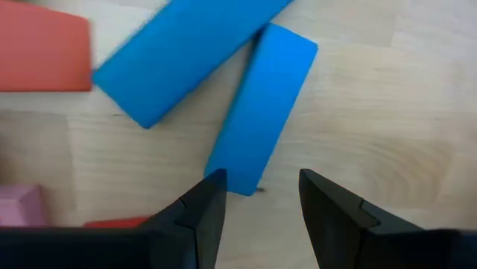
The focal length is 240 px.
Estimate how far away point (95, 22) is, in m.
0.10
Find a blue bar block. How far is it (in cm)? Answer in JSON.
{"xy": [285, 52], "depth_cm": 10.2}
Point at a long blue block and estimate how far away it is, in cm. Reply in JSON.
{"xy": [197, 31], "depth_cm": 9.3}
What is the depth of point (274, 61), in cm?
10.2
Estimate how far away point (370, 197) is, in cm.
15.2
